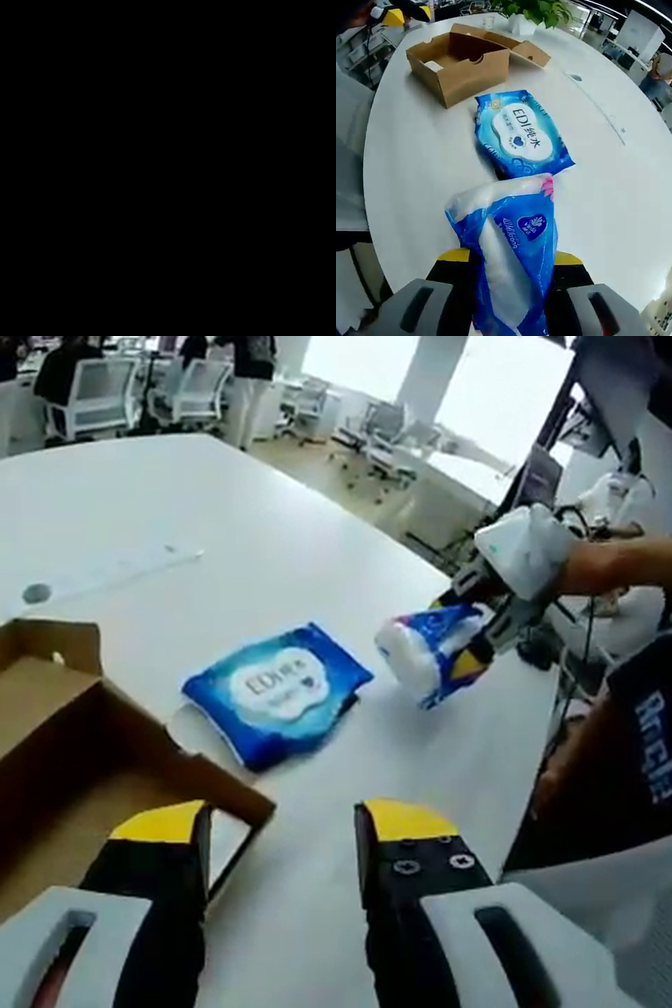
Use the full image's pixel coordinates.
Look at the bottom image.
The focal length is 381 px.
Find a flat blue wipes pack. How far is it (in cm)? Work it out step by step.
Location: (274, 690)
Endpoints: (245, 645), (323, 739)
Apparent size = √((323 − 245)² + (739 − 645)²) = 122 px
True size ≈ 12.5 cm
Distance = focal length × true size / apparent size = 381 × 12.5 / 122 = 39.0 cm
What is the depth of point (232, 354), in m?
2.622
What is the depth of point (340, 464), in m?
3.923
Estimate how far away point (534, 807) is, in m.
0.649
